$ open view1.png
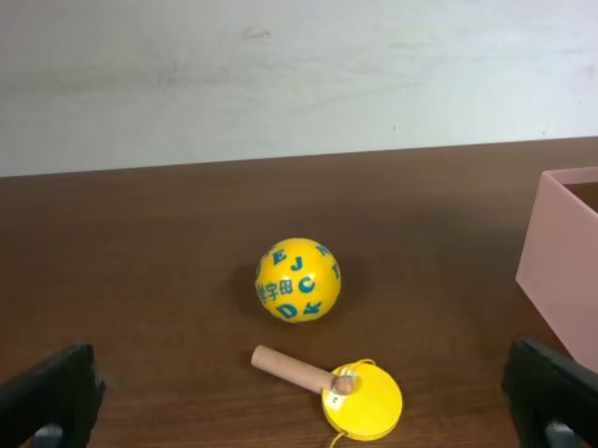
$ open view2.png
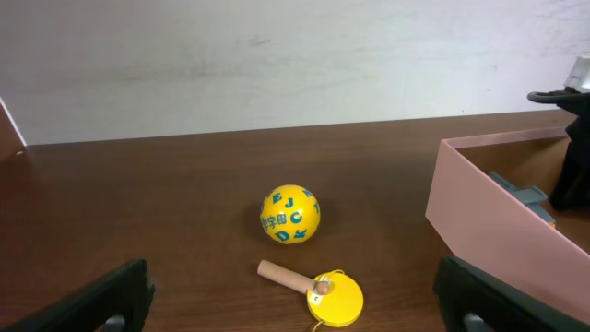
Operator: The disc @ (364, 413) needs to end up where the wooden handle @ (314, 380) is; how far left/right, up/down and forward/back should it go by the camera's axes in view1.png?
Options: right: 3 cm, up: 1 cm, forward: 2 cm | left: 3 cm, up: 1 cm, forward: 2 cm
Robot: left: 3 cm, up: 1 cm, forward: 2 cm
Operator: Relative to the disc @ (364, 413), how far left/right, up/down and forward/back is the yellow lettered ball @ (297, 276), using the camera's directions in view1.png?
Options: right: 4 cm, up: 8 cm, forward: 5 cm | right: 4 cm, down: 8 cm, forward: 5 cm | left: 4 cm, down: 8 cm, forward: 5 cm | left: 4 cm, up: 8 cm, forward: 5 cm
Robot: left: 4 cm, up: 8 cm, forward: 5 cm
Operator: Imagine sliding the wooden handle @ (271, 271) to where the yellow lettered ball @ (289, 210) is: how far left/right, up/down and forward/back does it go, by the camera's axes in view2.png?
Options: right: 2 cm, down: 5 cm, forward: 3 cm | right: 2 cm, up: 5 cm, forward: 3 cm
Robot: right: 2 cm, up: 5 cm, forward: 3 cm
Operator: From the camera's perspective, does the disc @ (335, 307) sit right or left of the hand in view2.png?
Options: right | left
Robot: right
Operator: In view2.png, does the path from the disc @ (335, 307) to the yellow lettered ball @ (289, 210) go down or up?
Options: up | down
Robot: up
